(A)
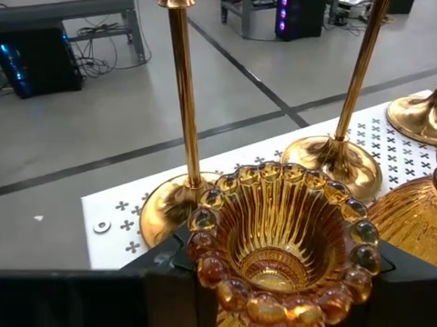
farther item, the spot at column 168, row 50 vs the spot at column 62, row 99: the spot at column 168, row 50
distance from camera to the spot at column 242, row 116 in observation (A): 199 centimeters
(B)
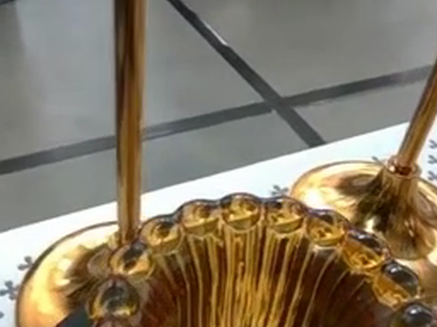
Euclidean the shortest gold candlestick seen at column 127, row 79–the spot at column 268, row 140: 180 centimeters
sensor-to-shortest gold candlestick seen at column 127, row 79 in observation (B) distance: 11 centimeters
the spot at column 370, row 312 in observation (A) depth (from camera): 6 centimeters
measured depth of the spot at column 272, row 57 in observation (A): 268 centimeters
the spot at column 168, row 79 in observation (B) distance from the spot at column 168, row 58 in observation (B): 17 centimeters
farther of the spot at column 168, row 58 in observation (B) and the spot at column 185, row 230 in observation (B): the spot at column 168, row 58 in observation (B)
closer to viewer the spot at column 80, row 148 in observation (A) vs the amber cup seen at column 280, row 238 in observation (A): the amber cup seen at column 280, row 238 in observation (A)
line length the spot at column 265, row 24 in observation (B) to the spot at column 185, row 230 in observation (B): 259 centimeters
